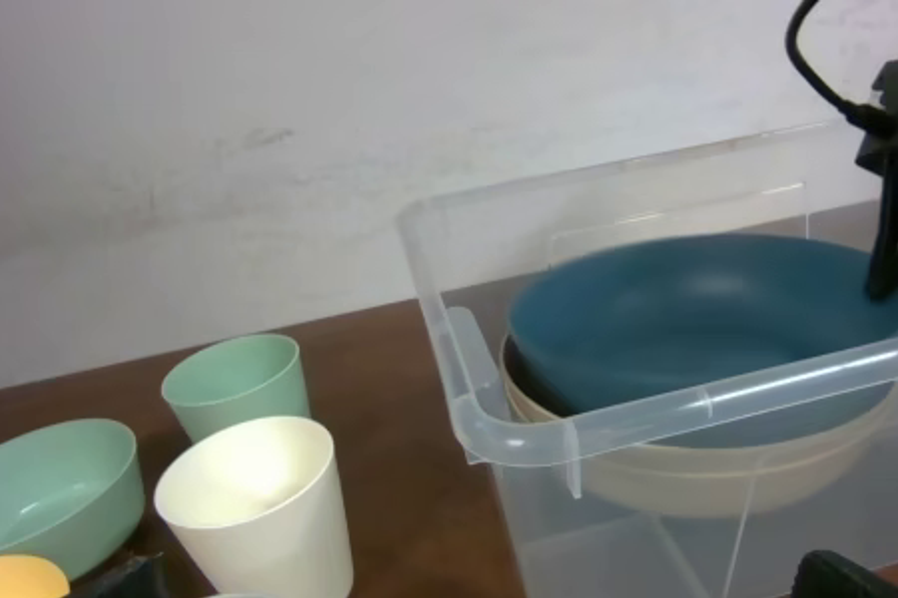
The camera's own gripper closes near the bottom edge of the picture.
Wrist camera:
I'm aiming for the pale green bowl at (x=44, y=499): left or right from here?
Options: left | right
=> left
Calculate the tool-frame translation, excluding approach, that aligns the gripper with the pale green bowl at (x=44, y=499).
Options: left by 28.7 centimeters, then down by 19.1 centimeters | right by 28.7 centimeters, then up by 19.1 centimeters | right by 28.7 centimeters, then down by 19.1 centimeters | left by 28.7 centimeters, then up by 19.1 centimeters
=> left by 28.7 centimeters, then down by 19.1 centimeters
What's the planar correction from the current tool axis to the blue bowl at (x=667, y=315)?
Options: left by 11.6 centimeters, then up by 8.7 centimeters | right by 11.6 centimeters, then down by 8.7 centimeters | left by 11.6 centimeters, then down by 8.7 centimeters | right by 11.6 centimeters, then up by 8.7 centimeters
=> right by 11.6 centimeters, then down by 8.7 centimeters
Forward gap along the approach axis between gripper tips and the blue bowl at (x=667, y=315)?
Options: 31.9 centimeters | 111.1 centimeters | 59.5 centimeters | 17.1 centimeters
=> 31.9 centimeters
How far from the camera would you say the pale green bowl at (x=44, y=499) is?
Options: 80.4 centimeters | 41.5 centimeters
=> 41.5 centimeters
